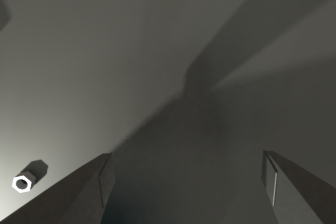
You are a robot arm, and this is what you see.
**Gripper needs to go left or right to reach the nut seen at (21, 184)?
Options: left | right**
left

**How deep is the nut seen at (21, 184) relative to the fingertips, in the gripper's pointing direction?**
1.8 cm

